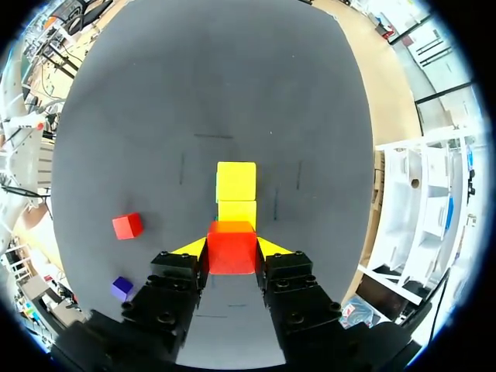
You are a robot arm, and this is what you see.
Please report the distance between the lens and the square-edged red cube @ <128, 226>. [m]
Approximately 0.171 m.

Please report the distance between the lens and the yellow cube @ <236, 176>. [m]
Approximately 0.127 m.

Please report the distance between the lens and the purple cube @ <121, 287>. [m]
Approximately 0.174 m.

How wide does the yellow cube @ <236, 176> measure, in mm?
About 30 mm.

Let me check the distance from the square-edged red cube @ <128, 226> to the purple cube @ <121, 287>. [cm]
Just about 12.6 cm.

